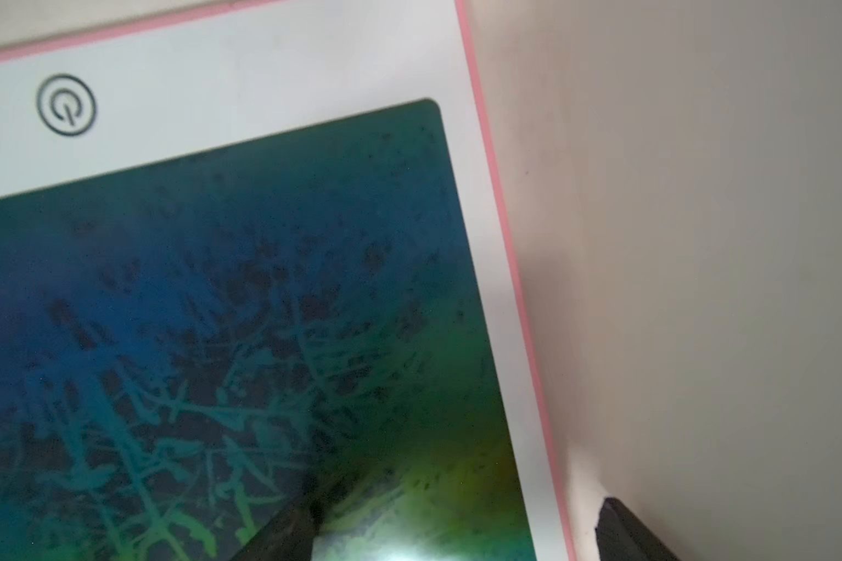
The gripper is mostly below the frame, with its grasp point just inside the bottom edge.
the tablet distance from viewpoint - 9.8 centimeters
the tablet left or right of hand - left
